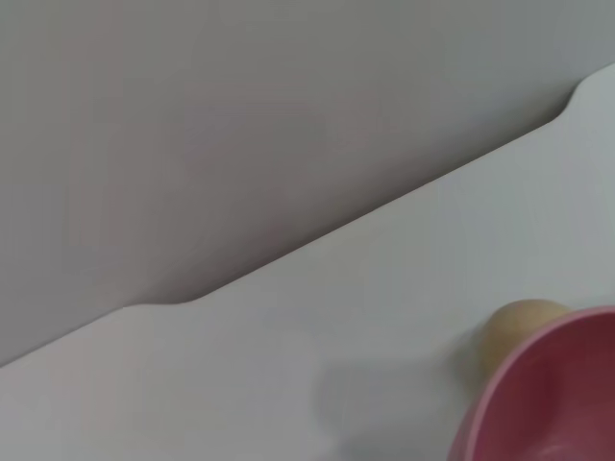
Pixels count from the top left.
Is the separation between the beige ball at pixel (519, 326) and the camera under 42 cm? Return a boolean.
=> True
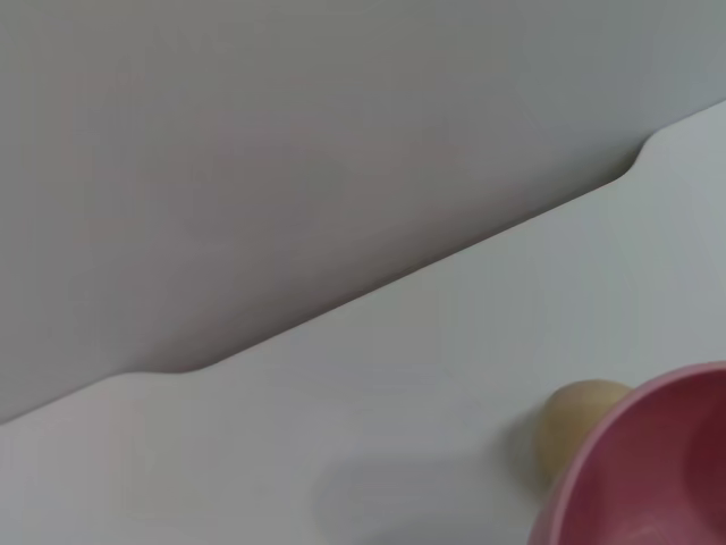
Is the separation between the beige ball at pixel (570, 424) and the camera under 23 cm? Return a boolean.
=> False
